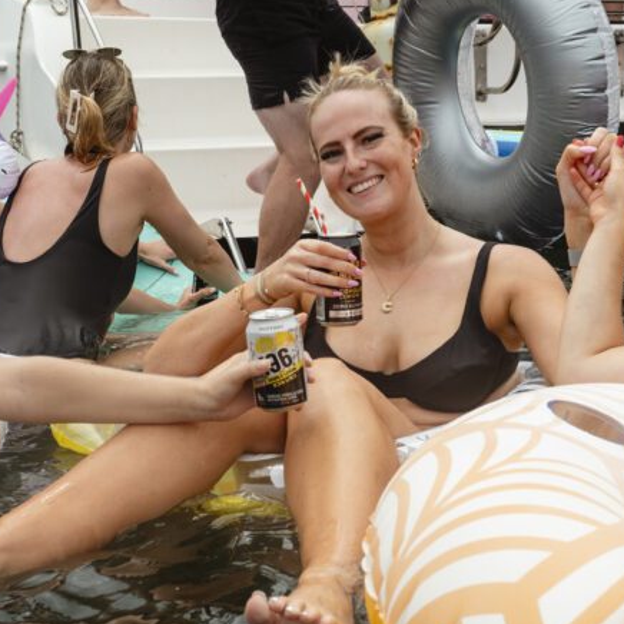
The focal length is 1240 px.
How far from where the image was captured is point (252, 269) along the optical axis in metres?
5.80

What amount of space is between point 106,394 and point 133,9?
4.84m

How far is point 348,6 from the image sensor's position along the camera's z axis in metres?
7.00

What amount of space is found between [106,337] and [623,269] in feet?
7.65

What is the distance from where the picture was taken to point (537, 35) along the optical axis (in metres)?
4.90

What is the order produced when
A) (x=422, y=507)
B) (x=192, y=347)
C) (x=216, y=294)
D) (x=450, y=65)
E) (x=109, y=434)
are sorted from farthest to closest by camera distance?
(x=450, y=65) → (x=216, y=294) → (x=109, y=434) → (x=192, y=347) → (x=422, y=507)

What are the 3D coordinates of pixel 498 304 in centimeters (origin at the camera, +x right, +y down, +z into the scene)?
(43, -2, 286)

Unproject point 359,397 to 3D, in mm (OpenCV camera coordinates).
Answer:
(104, 184, 2685)

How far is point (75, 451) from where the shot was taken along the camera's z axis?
11.2 ft

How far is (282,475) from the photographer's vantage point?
9.40ft

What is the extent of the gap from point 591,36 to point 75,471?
2.96 meters

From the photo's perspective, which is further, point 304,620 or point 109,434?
point 109,434

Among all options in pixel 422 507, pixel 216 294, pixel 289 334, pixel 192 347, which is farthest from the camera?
pixel 216 294

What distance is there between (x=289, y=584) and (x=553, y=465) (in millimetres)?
841

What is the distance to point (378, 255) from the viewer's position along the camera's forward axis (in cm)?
309

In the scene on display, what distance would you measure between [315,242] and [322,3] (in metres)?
2.43

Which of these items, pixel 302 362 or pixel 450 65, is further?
pixel 450 65

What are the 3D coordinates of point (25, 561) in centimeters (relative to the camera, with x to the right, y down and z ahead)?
(-59, 51, 253)

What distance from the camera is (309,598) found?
2.14m

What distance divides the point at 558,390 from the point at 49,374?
115 centimetres

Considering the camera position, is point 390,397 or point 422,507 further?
point 390,397

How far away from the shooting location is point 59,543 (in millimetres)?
2560

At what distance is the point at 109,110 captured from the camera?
3.95 meters
